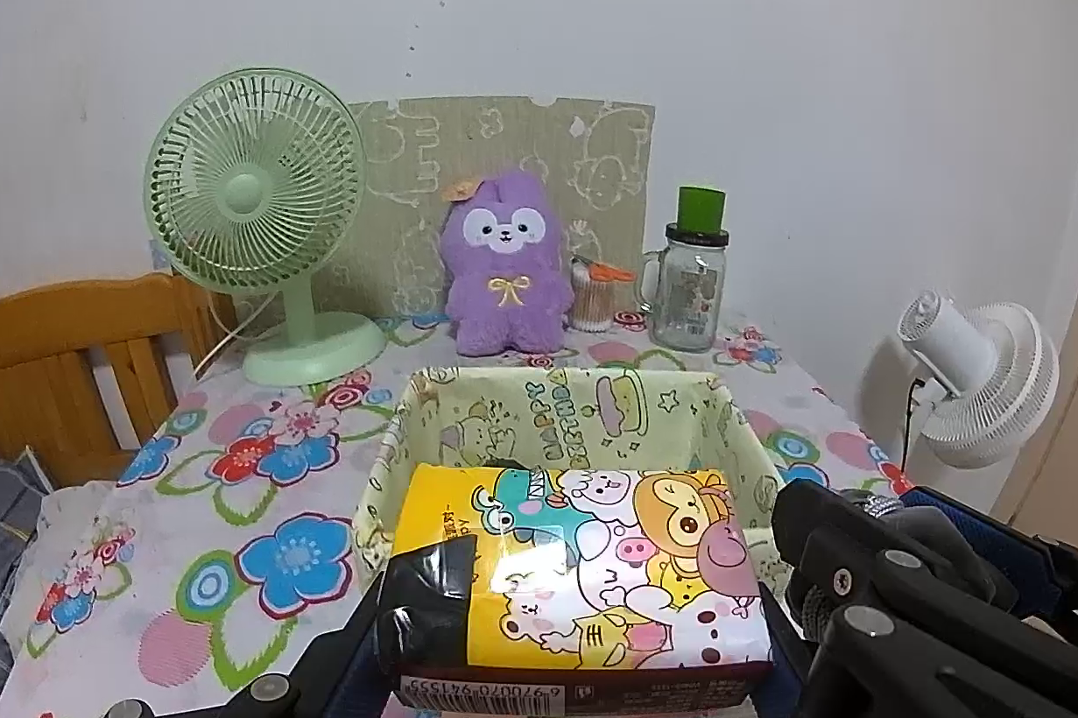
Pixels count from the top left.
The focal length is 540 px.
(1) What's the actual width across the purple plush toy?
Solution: 12.4 cm
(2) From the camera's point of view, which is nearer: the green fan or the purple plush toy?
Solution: the green fan
